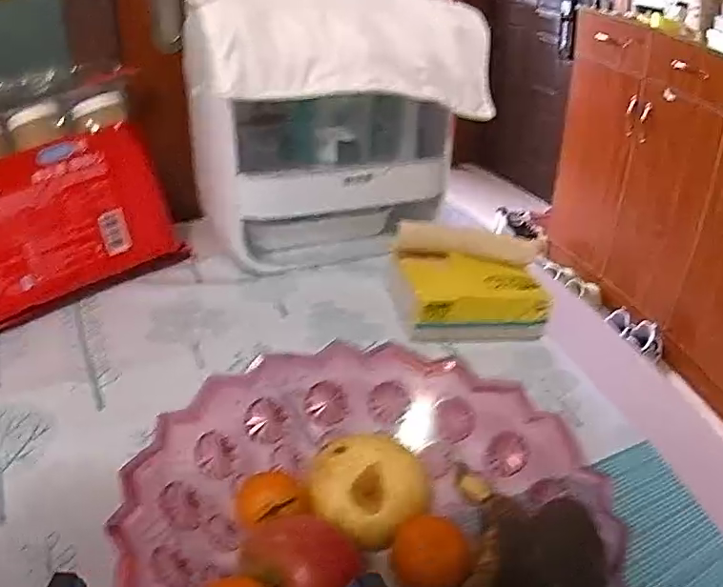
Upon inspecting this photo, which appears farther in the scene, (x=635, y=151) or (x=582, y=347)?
(x=635, y=151)

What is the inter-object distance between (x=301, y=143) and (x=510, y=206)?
2507 mm

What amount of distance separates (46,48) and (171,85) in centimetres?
16.0

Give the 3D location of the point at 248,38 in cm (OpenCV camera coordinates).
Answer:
(-8.2, -22.2, 46.1)

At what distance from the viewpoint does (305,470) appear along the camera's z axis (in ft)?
1.167

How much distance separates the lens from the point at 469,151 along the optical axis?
3.395 meters

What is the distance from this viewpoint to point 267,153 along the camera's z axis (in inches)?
20.93

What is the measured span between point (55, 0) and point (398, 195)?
0.451m

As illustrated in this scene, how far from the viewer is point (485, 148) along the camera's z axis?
132.76 inches

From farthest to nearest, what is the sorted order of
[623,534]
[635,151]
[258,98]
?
1. [635,151]
2. [258,98]
3. [623,534]

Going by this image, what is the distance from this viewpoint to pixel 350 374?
1.266 ft

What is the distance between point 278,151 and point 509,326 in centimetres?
26.4

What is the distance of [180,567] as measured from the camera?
0.850 feet

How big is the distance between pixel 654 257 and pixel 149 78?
5.869 feet

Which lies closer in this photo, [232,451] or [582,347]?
[232,451]

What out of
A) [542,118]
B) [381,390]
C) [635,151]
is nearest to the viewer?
[381,390]

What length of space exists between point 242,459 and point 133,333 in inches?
8.62

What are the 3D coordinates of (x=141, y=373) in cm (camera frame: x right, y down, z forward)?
(-18.0, 6.3, 45.2)

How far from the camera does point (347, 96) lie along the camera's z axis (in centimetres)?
55.0

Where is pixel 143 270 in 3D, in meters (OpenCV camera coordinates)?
(-0.230, -0.030, 0.597)

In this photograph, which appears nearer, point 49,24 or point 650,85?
point 49,24

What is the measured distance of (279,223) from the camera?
581mm

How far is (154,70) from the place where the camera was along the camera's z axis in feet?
2.032
